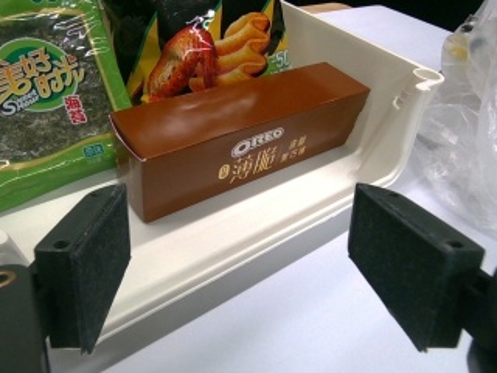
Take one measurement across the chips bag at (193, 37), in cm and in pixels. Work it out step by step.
Real span ≈ 12.3 cm
Opposite edges: (116, 53), (282, 20)
Span in pixels = sqrt((282 - 116)^2 + (53 - 20)^2) = 169 px
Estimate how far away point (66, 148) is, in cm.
21.6
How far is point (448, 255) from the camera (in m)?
0.06
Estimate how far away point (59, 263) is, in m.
0.07
